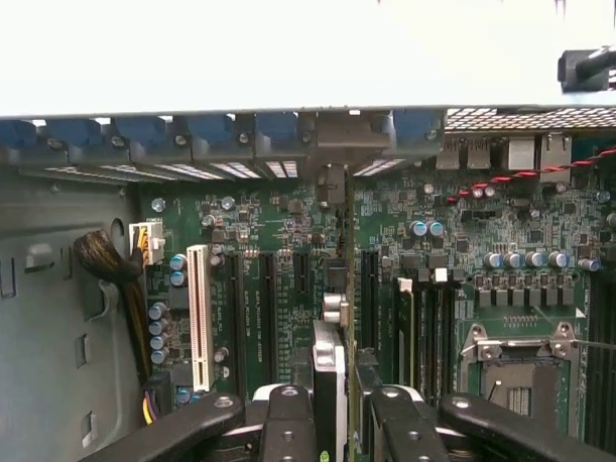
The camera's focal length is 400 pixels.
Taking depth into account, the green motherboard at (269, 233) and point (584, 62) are 17.9 cm apart.
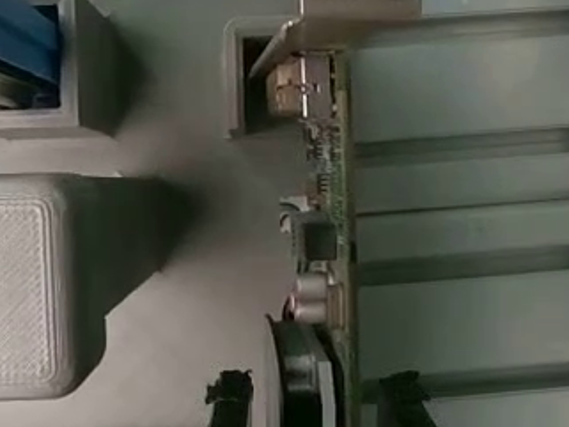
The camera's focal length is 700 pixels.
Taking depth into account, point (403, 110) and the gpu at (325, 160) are 7.9 cm apart.
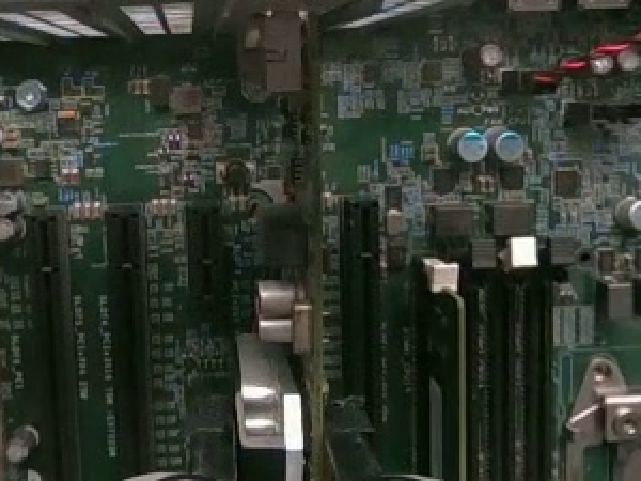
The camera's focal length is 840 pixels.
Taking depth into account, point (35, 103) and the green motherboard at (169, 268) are 5.6 cm apart.
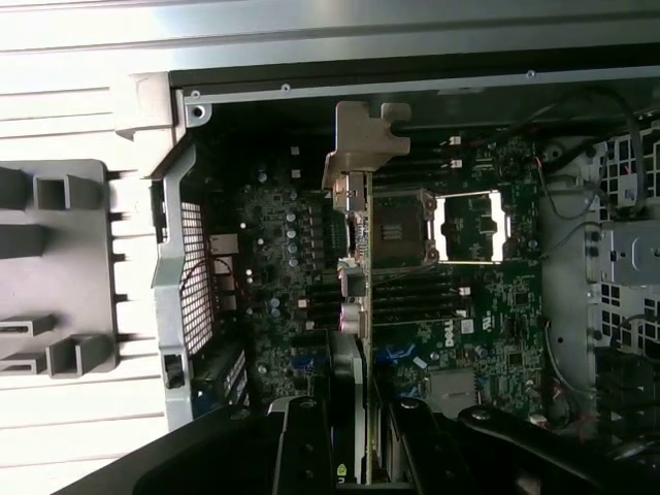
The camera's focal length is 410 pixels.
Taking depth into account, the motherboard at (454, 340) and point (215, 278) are 23.1 cm apart.
